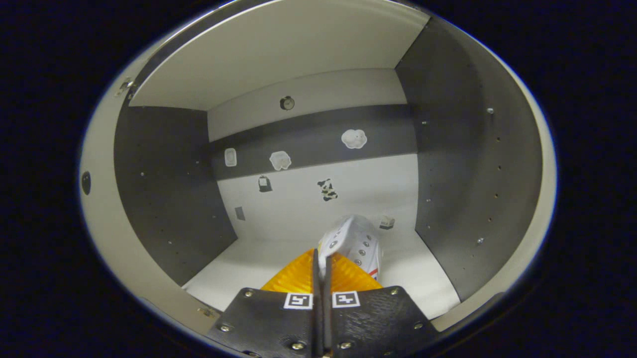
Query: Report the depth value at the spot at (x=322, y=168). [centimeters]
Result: Roughly 34.3 centimeters.
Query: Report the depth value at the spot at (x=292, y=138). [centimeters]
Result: Roughly 33.8 centimeters.
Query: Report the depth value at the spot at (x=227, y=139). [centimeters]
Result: Roughly 36.3 centimeters.
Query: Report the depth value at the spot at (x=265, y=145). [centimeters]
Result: Roughly 35.2 centimeters.
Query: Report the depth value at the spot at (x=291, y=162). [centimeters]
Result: Roughly 35.2 centimeters.
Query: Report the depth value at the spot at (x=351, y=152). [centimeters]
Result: Roughly 32.4 centimeters.
